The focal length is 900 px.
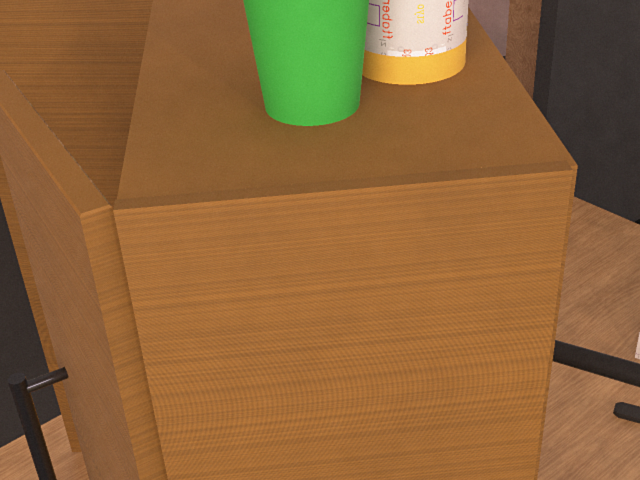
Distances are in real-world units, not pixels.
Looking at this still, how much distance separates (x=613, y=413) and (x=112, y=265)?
75.5cm

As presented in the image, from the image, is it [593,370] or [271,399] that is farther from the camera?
[593,370]

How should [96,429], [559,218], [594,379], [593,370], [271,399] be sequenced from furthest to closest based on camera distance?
[594,379]
[593,370]
[96,429]
[271,399]
[559,218]

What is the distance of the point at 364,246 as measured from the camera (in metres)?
0.390

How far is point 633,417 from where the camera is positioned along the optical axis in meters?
0.981

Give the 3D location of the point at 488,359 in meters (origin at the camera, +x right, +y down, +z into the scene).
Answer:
(0.081, 0.057, 0.432)

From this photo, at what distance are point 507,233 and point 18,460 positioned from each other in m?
0.754

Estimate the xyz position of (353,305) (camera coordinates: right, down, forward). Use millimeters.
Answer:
(15, 30, 407)

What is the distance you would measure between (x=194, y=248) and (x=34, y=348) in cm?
183.3

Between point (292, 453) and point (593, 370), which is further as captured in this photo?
point (593, 370)

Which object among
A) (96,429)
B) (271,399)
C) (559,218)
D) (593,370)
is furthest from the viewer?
(593,370)

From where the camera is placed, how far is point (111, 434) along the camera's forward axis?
0.491 meters

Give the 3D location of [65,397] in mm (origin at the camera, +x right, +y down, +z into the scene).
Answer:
(-264, 163, 936)

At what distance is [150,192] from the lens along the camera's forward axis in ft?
1.245

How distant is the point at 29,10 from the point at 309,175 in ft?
1.357

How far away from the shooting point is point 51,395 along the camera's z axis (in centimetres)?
195.8

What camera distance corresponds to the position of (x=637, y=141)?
7.338 feet

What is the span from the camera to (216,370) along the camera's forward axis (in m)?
0.420

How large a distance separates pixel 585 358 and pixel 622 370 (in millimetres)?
39

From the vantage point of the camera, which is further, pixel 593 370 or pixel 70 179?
pixel 593 370

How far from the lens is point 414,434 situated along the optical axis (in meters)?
0.456

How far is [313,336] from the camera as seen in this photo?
1.360 ft

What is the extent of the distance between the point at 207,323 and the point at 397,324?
0.087 metres
